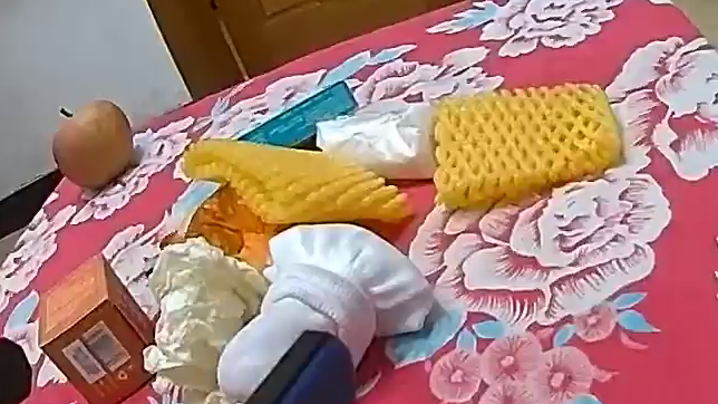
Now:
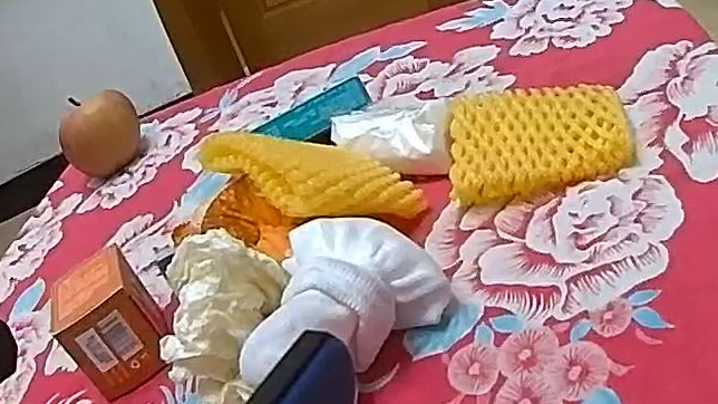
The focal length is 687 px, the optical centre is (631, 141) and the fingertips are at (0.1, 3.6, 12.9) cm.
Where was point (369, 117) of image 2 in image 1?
[354, 122]
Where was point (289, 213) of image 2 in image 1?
[269, 220]
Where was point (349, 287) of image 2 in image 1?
[326, 295]
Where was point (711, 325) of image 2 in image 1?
[698, 328]
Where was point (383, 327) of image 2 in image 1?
[363, 335]
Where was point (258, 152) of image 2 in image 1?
[239, 159]
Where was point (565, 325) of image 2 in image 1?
[549, 330]
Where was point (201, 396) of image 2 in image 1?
out of view
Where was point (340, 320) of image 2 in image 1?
[317, 328]
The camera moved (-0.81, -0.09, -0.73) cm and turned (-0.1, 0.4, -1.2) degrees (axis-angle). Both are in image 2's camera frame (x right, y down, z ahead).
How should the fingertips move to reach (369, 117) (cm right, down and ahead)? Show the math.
Match in image 1: (354, 122)
Lens distortion: too large to triangulate
Depth by eye ≈ 32.9 cm
Right of the camera ≈ -13.3 cm
Down from the camera ≈ -1.2 cm
Offset = (right, down, depth) - fingertips = (-13.3, -1.2, 32.9) - (0.1, 3.6, 12.9) = (-13.4, -4.8, 20.0) cm
If I closed now, would that point be between the fingertips? no
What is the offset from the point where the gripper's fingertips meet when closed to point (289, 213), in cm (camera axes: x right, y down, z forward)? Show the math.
Match in image 1: (269, 220)
Lens distortion: too large to triangulate
Depth by eye ≈ 24.4 cm
Right of the camera ≈ -13.4 cm
Down from the camera ≈ 2.8 cm
Offset = (right, down, depth) - fingertips = (-13.4, 2.8, 24.4) - (0.1, 3.6, 12.9) = (-13.5, -0.8, 11.5) cm
If I closed now, would that point be between the fingertips? no
